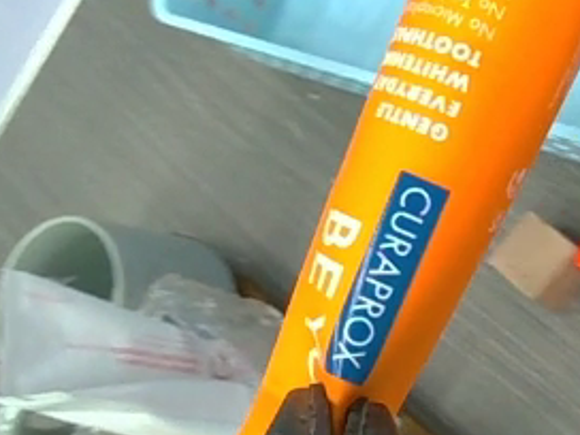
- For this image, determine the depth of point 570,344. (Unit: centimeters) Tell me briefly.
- 40.7 cm or so.
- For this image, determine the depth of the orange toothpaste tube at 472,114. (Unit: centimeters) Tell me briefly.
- 13.3 cm or so.
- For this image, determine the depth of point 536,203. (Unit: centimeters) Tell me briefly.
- 43.7 cm or so.
